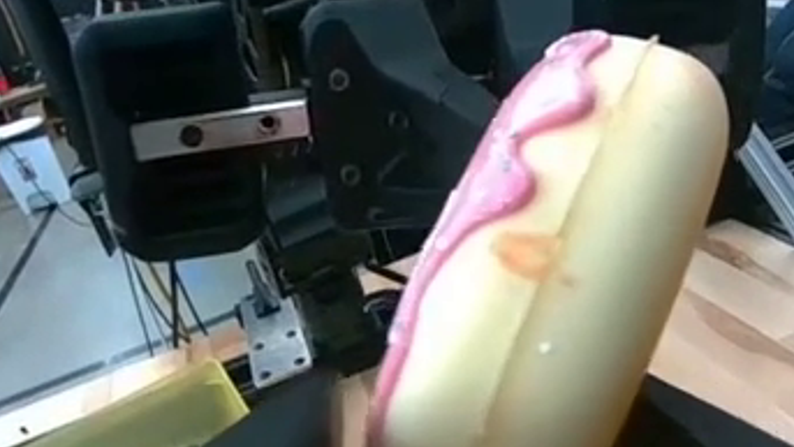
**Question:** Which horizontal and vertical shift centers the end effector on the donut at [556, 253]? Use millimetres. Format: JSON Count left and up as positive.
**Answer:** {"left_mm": -5, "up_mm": 29}

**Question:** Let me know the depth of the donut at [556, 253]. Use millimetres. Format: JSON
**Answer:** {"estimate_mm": 80}

